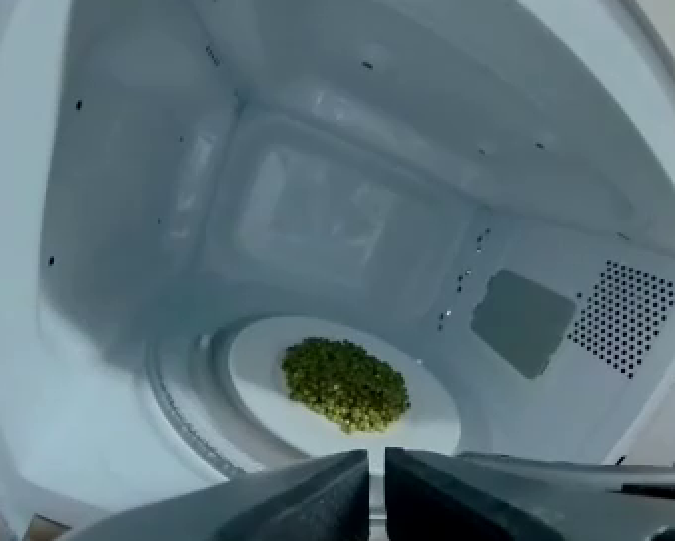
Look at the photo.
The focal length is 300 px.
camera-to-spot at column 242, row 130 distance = 0.270 meters
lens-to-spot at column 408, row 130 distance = 0.238 meters
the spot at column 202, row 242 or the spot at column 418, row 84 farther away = The spot at column 202, row 242
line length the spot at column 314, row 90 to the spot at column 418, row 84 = 0.092 meters
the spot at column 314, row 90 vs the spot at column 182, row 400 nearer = The spot at column 182, row 400
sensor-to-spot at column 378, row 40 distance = 0.125 meters
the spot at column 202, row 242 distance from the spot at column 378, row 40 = 0.236 meters
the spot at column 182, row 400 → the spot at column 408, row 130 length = 0.246 meters
